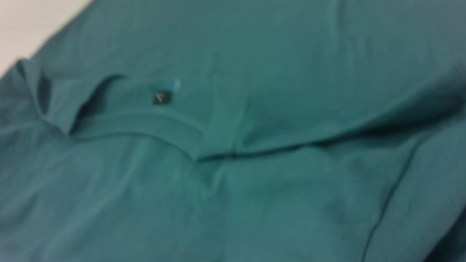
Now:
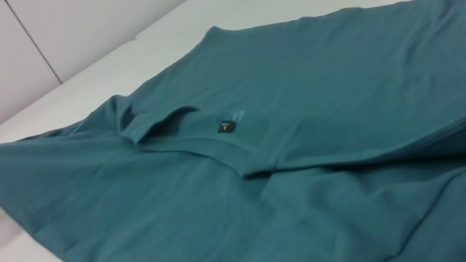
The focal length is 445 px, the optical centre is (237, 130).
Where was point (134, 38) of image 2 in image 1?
out of view
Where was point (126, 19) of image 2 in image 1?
out of view
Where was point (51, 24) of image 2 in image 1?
out of view
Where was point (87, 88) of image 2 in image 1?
out of view
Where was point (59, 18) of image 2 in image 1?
out of view
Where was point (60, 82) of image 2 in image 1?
out of view
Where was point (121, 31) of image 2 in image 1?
out of view
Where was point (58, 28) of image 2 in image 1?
out of view
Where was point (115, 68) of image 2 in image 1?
out of view
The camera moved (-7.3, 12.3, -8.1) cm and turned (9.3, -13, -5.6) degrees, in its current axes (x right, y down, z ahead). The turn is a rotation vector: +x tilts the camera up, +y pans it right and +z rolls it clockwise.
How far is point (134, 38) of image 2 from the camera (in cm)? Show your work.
Same point in image 1: out of view, so can't triangulate
Depth by eye ~ 102.7 cm
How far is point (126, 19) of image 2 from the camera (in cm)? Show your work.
Same point in image 1: out of view, so can't triangulate
Depth by eye ~ 100.6 cm
